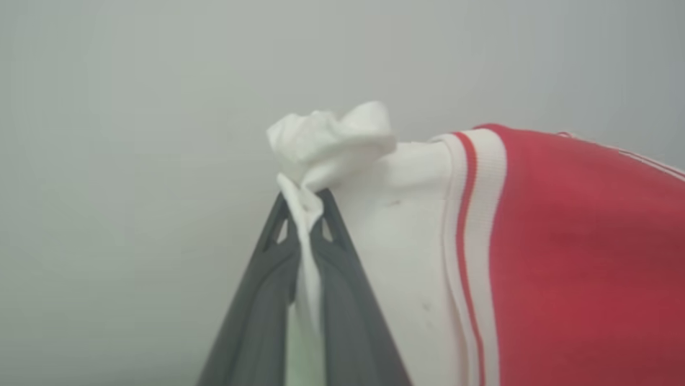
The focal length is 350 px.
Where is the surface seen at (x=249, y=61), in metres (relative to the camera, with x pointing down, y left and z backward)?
(-0.124, 0.088, -0.318)

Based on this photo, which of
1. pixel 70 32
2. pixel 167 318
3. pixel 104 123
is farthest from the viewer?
pixel 167 318

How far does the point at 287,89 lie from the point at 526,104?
0.269 meters

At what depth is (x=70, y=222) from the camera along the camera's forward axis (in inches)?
13.37

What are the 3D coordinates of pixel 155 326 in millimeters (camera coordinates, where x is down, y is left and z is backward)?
(153, 214, -392)

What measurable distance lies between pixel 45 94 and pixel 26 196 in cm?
10.9

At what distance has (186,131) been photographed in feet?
1.093

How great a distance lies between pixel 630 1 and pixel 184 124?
0.486m

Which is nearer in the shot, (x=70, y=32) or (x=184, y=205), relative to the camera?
(x=70, y=32)

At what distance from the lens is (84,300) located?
1.181 ft

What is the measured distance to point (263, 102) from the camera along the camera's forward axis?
1.107 ft

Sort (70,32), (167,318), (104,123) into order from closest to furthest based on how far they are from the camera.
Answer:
1. (70,32)
2. (104,123)
3. (167,318)

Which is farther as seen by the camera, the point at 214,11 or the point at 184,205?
the point at 184,205

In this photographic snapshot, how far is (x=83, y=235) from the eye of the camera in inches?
13.61

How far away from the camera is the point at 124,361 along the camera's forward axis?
0.395 metres

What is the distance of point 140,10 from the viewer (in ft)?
0.886

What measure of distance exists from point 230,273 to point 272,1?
0.959ft

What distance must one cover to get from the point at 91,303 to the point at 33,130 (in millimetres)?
190

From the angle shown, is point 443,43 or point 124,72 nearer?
point 124,72

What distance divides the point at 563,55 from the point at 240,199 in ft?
1.264

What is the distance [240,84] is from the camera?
32.5 centimetres

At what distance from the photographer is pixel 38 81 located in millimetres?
285

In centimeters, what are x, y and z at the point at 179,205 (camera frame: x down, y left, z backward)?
(1.4, 17.3, -36.2)
